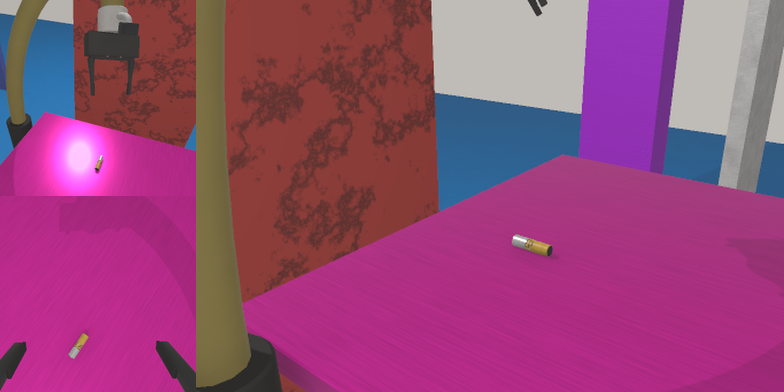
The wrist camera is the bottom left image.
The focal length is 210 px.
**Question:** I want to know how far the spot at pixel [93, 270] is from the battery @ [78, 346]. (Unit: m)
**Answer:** 0.163

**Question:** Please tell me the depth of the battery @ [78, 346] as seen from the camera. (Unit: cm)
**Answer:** 39.1

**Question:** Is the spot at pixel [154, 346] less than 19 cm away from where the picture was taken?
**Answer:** Nope.

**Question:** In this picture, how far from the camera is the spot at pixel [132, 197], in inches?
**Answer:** 20.0

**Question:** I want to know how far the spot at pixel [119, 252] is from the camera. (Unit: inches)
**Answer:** 18.4

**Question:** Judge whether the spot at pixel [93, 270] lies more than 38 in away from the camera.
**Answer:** Nope.

